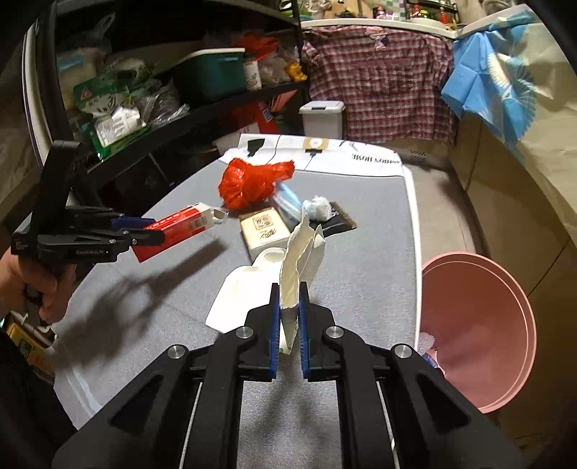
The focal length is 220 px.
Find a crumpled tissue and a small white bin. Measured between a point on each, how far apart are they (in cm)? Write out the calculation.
Crumpled tissue: pixel (317, 206), depth ≈ 28.8 cm
Small white bin: pixel (321, 119), depth ≈ 89.7 cm
Difference across the image ≈ 50.3 cm
Depth difference = 89.7 - 28.8 = 60.9 cm
Straight-line distance = √(difference across the image² + depth difference²) = √(50.3² + 60.9²) = 79.0 cm
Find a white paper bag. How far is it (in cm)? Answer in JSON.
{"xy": [299, 263], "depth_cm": 14.1}
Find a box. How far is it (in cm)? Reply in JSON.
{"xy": [177, 230], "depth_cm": 22.7}
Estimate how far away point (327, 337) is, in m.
0.074
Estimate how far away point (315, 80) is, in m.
0.954
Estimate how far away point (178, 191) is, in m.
0.408
